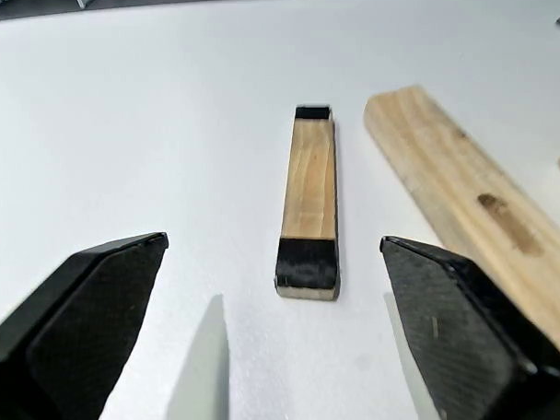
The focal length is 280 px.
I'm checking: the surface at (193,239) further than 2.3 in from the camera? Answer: yes
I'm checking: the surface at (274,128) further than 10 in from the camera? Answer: no
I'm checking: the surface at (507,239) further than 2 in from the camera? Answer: yes
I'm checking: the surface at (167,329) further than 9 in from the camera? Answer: no
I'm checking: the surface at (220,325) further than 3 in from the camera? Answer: yes
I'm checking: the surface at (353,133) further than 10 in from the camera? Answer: no
